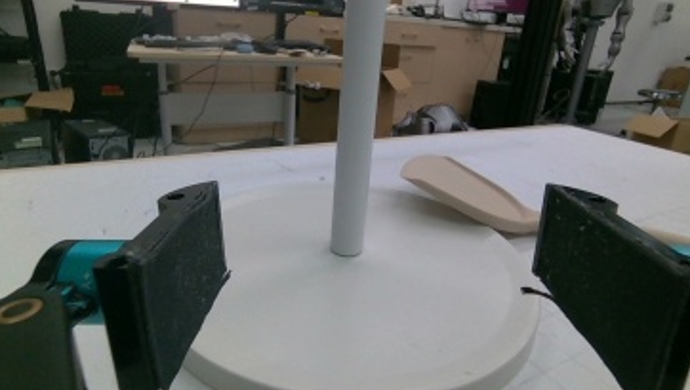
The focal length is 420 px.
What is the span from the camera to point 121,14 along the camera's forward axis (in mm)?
2495

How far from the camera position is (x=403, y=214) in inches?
11.61

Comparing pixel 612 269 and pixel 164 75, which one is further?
pixel 164 75

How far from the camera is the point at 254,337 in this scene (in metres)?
0.172

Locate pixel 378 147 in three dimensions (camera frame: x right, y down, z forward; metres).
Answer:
(0.039, -0.056, 0.488)

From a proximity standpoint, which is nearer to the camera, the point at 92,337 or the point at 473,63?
the point at 92,337

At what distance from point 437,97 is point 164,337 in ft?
11.307

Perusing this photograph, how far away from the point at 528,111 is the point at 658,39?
407.1 centimetres

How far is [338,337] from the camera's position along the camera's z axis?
17.6cm

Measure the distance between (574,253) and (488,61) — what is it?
3777 millimetres

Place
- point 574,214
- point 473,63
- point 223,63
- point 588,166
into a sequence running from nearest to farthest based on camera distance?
1. point 574,214
2. point 588,166
3. point 223,63
4. point 473,63

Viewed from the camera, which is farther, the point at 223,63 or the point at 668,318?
the point at 223,63

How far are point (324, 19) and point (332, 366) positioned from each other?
267.7 centimetres

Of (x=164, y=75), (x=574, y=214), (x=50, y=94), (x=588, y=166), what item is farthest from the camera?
(x=50, y=94)

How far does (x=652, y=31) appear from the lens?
14.118 ft

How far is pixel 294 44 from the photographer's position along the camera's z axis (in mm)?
1894

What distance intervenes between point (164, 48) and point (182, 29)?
895 millimetres

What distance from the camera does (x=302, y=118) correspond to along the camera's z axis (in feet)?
8.662

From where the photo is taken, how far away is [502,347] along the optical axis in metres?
0.176

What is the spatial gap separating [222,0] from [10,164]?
974 mm

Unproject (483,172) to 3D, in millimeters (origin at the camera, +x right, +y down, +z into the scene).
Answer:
(144, -24, 432)

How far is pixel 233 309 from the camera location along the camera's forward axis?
18.8 cm

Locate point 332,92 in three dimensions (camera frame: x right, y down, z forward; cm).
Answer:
(-7.5, -61.4, 245.5)
